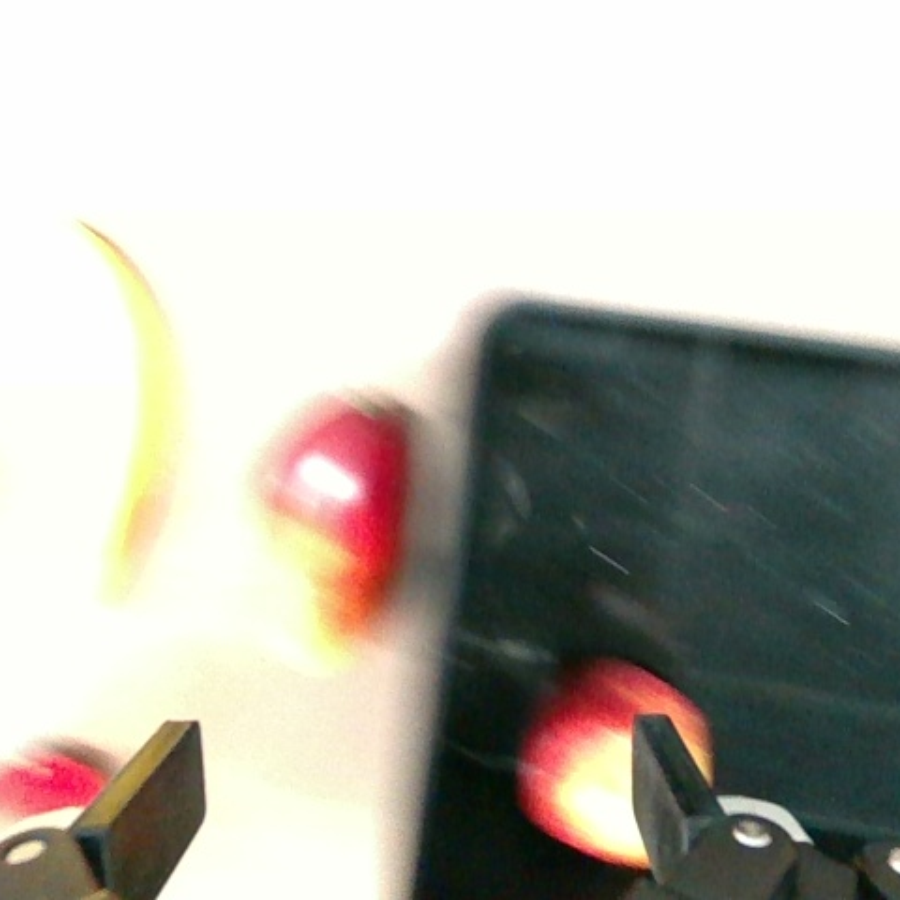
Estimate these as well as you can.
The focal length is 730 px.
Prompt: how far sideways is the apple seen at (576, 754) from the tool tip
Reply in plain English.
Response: The left-right offset of the apple seen at (576, 754) with respect to the end effector is 5.3 centimetres right.

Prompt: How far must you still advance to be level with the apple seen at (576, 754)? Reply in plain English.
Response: The forward distance from the fingertips along the approach axis to the apple seen at (576, 754) is 11.4 centimetres.

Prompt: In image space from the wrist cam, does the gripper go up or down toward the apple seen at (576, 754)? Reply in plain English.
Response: The gripper, to aim squarely at the apple seen at (576, 754), must move in the image down.

